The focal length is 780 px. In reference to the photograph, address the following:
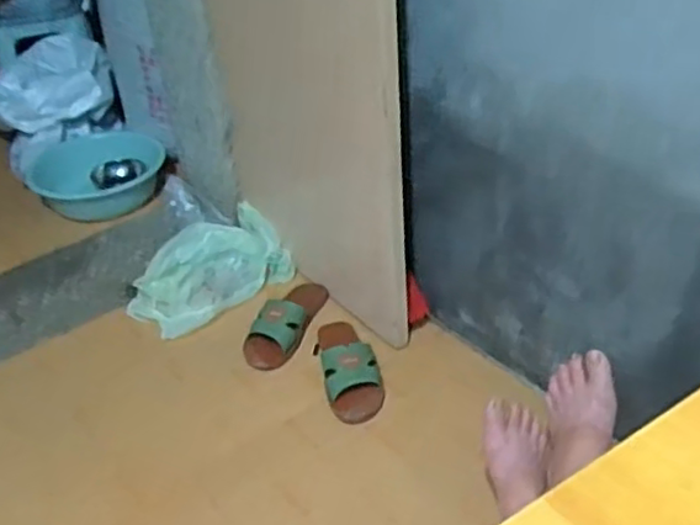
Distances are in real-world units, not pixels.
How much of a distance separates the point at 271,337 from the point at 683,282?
634 mm

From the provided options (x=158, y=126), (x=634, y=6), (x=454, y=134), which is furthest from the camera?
(x=158, y=126)

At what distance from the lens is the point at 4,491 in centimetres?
112.0

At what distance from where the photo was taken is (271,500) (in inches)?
41.54

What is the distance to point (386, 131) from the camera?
1.06 meters

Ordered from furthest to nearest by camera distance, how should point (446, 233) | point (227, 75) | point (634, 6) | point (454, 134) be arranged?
point (227, 75)
point (446, 233)
point (454, 134)
point (634, 6)

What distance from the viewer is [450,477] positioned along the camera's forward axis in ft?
3.39

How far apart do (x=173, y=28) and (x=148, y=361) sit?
2.046ft

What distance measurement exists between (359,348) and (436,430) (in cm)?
18.2

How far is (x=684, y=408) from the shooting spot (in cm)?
48.2

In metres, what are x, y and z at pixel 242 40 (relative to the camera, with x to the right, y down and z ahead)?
(-0.187, -0.384, 1.361)

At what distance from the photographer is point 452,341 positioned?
1334 mm

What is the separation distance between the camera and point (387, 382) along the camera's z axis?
121.4 cm

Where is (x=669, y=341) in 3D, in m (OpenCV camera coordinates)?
(0.400, 0.100, 0.985)

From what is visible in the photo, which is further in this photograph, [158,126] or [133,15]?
[158,126]

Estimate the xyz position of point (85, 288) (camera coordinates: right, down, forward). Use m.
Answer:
(-0.512, 0.051, 1.507)

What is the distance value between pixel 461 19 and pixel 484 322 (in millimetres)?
493

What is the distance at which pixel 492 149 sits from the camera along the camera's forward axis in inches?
42.55

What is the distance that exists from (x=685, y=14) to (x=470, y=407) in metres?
0.61

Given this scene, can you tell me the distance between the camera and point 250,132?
56.77 inches

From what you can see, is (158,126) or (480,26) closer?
(480,26)

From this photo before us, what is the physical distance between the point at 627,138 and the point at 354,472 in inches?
21.58

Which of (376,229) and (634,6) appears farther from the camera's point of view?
(376,229)
